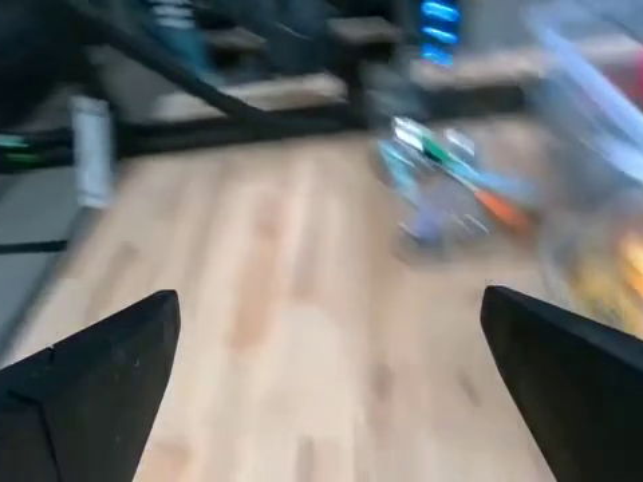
what depth is the spot at <375, 234> at
Answer: 48.1 cm.
Where along the depth axis is the spot at <553, 430>, counting from the camera?
Answer: 8.5 cm.
What is the depth separation between the spot at <314, 308> and the spot at <38, 279>, the farther of the two?
Answer: 9.0 cm.
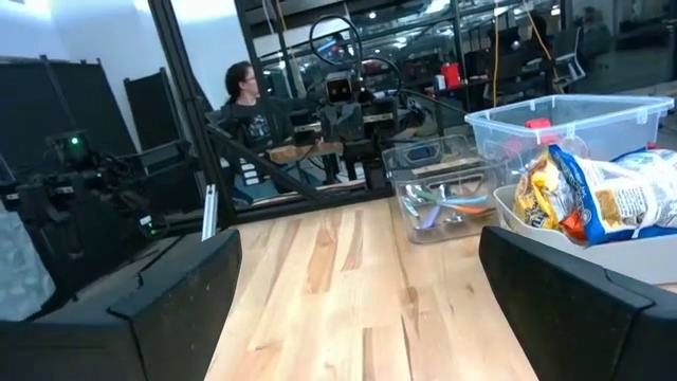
what depth is the spot at <492, 92> at
Answer: 416.5 cm.
Where along the depth axis is the spot at <151, 128>, counting from the camera?
Answer: 341.3 cm.
What is the depth separation between the spot at <608, 124> and the spot at <284, 261>, the farther of the two?
Answer: 15.5 cm.
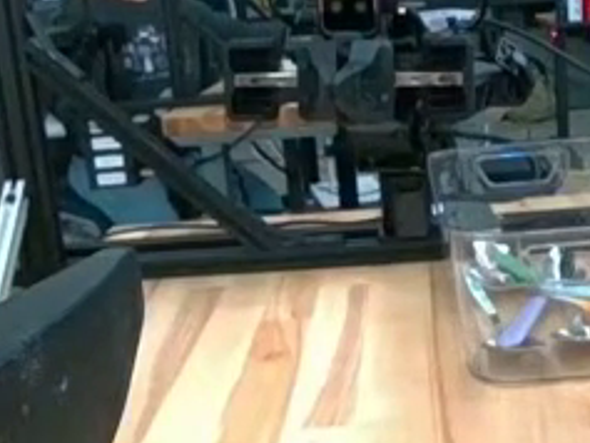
what depth is the spot at <128, 279> at
Answer: 10.4 cm.
Where along the depth axis is the spot at <553, 6>, counting from the camera?
Answer: 413.1 cm.
What is the depth separation between the spot at <392, 93> and the spot at <431, 200>, the farther of the two?
Answer: 17.8 cm.
